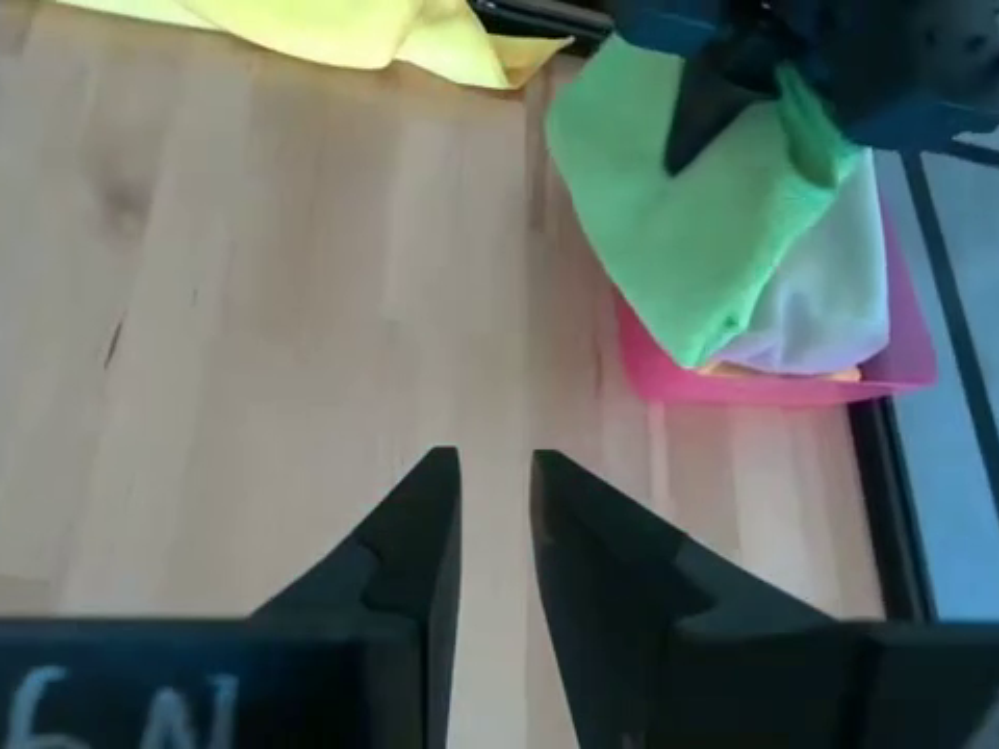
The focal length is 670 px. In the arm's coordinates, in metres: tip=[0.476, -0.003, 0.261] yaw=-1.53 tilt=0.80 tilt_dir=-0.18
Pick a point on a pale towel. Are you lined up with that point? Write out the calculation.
Pale towel: pixel (835, 281)
Where the gripper would land if it went straight down: (339, 609)
Offset right in the picture ≈ 0.291 m
Offset up in the picture ≈ 0.194 m
Picture right, in the arm's axes = (cos(yaw), sin(yaw)) = (cos(-1.53), sin(-1.53)) = (0.041, -0.999)
Picture up, in the arm's axes = (-sin(yaw), cos(yaw)) = (0.999, 0.041)
Move = offset right × picture right + offset up × picture up = 0.291 × (0.041, -0.999) + 0.194 × (0.999, 0.041) = (0.206, -0.283) m
Goal = tip + move = (0.476, -0.003) + (0.206, -0.283) = (0.682, -0.286) m
Distance to move = √(0.206² + (-0.283)²) = 0.350 m
Lined up (within 0.02 m)? 0.350 ≥ 0.02, so no
